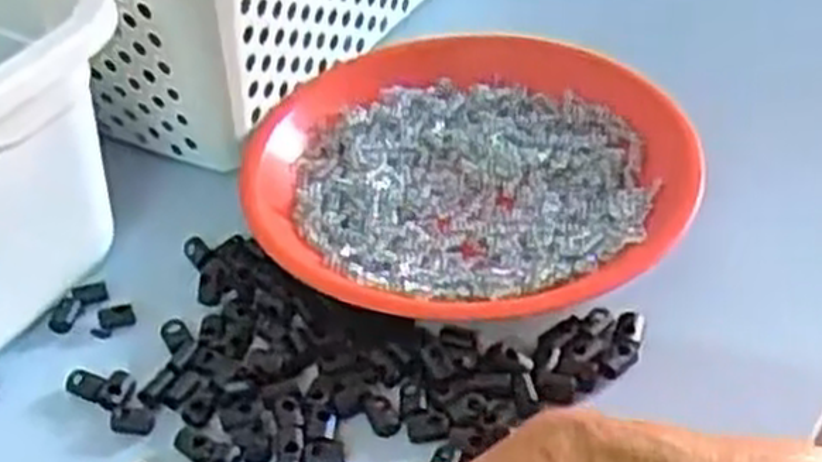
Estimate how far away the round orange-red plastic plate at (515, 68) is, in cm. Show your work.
Edges: (239, 180), (704, 180)
Real span: about 21.1 cm
Span in pixels = 704 - 239 = 465 px
Focal length: about 1110 px
Distance = focal length * real span / span in pixels = 1110 * 21.1 / 465 = 50.4 cm
